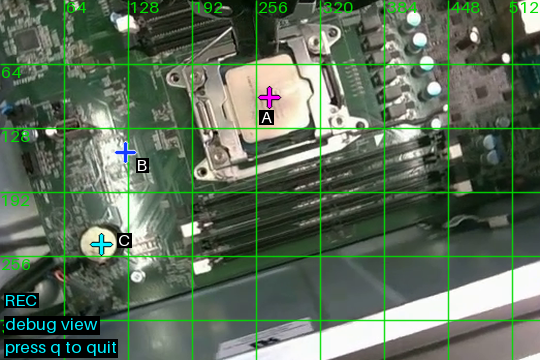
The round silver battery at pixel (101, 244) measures 22 mm across.
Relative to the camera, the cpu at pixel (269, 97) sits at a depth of 226 mm.
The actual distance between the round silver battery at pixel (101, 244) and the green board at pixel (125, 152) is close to 53 mm.
